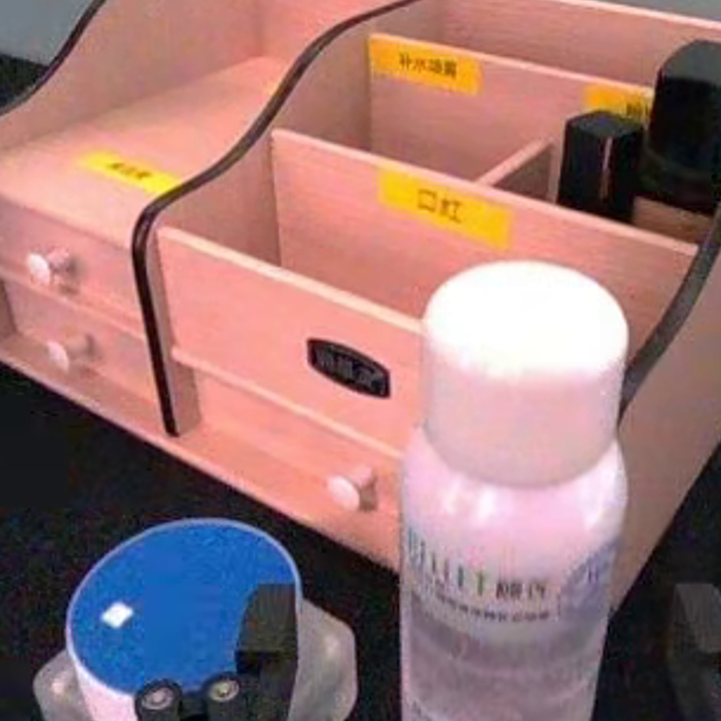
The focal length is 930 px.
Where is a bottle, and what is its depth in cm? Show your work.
Location: (511, 497)
Edge pixels: (403, 532), (619, 537)
Apparent size = √((619 − 403)² + (537 − 532)²) = 216 px
True size ≈ 3.9 cm
Depth = focal length × true size ÷ apparent size = 930 × 3.9 ÷ 216 = 16.8 cm
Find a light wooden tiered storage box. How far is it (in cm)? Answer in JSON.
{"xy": [270, 140], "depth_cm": 33.0}
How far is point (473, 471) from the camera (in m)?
0.16
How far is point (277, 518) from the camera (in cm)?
31.6
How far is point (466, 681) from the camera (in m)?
0.18
